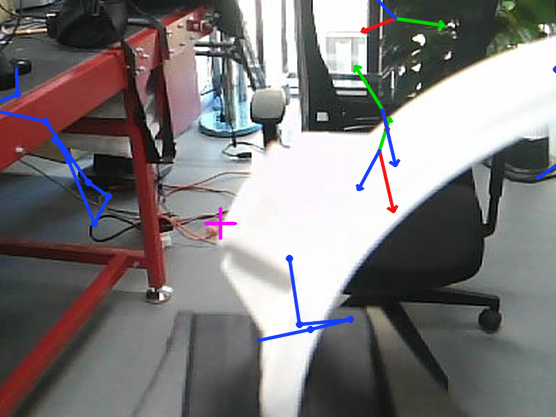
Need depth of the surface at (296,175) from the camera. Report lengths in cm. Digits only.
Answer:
10.0
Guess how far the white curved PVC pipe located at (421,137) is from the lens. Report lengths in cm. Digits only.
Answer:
9.1
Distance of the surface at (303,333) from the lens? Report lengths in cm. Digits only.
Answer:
8.7
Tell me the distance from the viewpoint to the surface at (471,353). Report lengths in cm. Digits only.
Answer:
178.7
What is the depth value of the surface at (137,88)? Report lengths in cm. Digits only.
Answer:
177.1
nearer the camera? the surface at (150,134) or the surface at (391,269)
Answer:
surface at (391,269)
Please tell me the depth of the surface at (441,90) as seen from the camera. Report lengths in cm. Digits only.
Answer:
10.3
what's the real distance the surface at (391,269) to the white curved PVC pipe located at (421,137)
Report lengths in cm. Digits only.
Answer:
138.3
